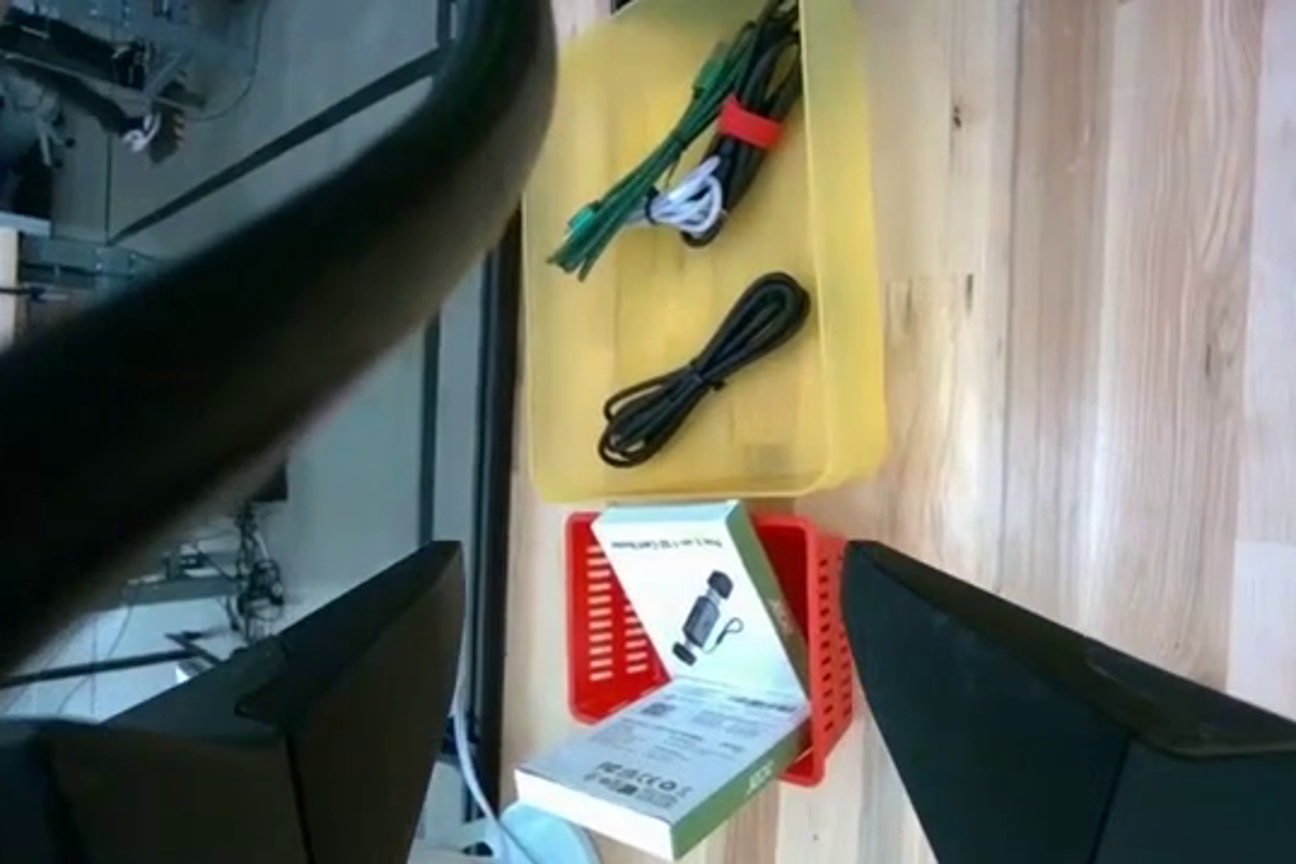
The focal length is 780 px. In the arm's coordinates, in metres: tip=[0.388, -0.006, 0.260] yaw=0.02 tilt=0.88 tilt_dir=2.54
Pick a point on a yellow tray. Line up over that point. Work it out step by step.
Yellow tray: at (836, 288)
Where the gripper would land: (1107, 549)
Error right in the image ≈ -0.080 m
Error up in the image ≈ 0.109 m
Image right, in the arm's axes = (cos(yaw), sin(yaw)) = (cos(0.02), sin(0.02)) = (1.000, 0.020)
Image up, in the arm's axes = (-sin(yaw), cos(yaw)) = (-0.020, 1.000)
Move = error right × image right + error up × image up = -0.080 × (1.000, 0.020) + 0.109 × (-0.020, 1.000) = (-0.082, 0.107) m
New position = tip + move = (0.388, -0.006) + (-0.082, 0.107) = (0.306, 0.101) m
Length of the move = √((-0.082)² + 0.107²) = 0.135 m
Lined up already (within 0.02 m)? 0.135 ≥ 0.02, so no
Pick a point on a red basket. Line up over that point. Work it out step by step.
Red basket: at (587, 633)
Where the gripper would land: (1107, 549)
Error right in the image ≈ -0.242 m
Error up in the image ≈ -0.047 m
Image right, in the arm's axes = (cos(yaw), sin(yaw)) = (cos(0.02), sin(0.02)) = (1.000, 0.020)
Image up, in the arm's axes = (-sin(yaw), cos(yaw)) = (-0.020, 1.000)
Move = error right × image right + error up × image up = -0.242 × (1.000, 0.020) + (-0.047) × (-0.020, 1.000) = (-0.241, -0.052) m
New position = tip + move = (0.388, -0.006) + (-0.241, -0.052) = (0.147, -0.058) m
Length of the move = √((-0.241)² + (-0.052)²) = 0.247 m
Lined up already (within 0.02 m)? 0.247 ≥ 0.02, so no
